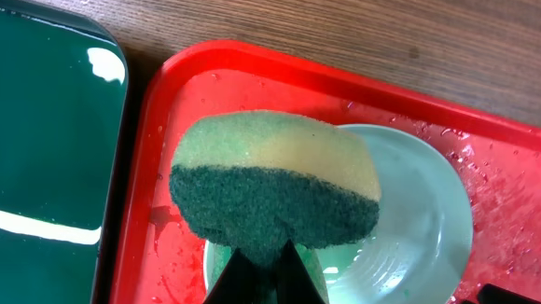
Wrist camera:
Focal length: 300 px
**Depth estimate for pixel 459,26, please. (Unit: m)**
That's 0.195 m.

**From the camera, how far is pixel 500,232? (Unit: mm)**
240 mm or so.

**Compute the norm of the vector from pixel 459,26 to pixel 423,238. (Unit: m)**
Best guess: 0.151 m.

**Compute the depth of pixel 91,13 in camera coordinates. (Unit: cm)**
Its depth is about 16.6 cm.

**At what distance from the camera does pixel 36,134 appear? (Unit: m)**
Estimated at 0.175 m.

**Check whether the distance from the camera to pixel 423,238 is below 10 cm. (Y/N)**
N

